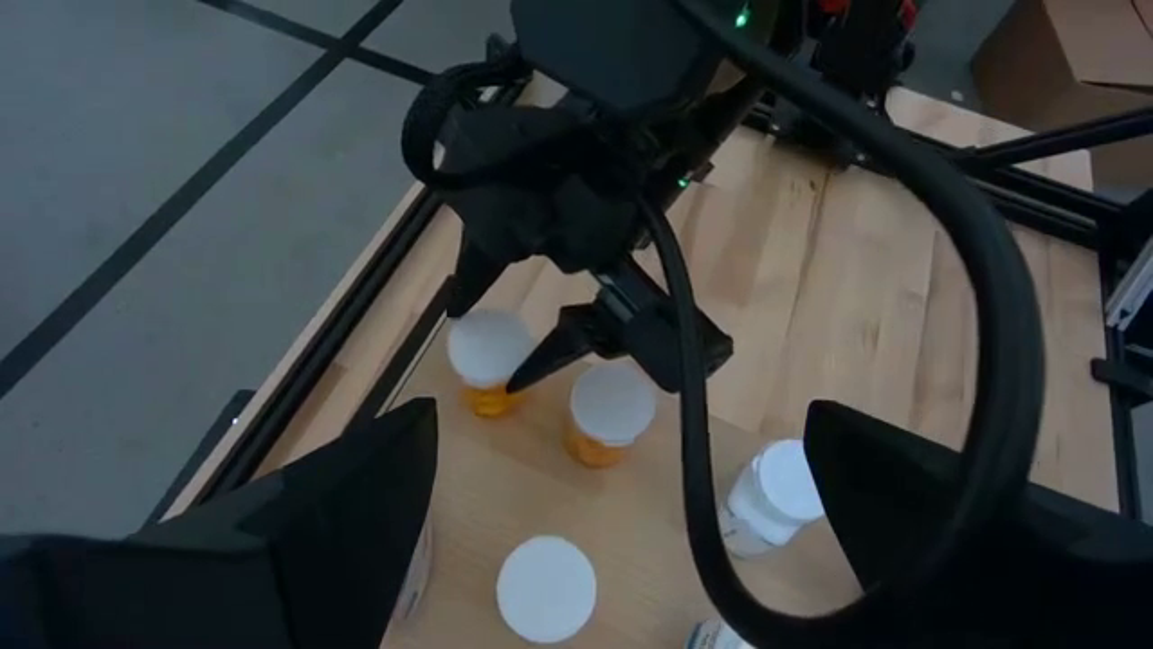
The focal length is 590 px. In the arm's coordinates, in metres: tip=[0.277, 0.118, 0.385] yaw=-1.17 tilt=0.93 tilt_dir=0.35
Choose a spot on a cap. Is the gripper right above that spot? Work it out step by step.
Cap: pixel (546, 583)
Going straight down, the gripper lands at: (573, 594)
Error right in the image ≈ -0.012 m
Error up in the image ≈ 0.004 m
Image right, in the arm's axes = (cos(yaw), sin(yaw)) = (cos(-1.17), sin(-1.17)) = (0.390, -0.921)
Image up, in the arm's axes = (-sin(yaw), cos(yaw)) = (0.921, 0.390)
Move = error right * image right + error up * image up = -0.012 * (0.390, -0.921) + 0.004 * (0.921, 0.390) = (-0.001, 0.013) m
Goal = tip + move = (0.277, 0.118) + (-0.001, 0.013) = (0.276, 0.131) m
Distance to move = sqrt((-0.001)^2 + 0.013^2) = 0.013 m
Lined up (within 0.02 m)? 0.013 < 0.02, so yes
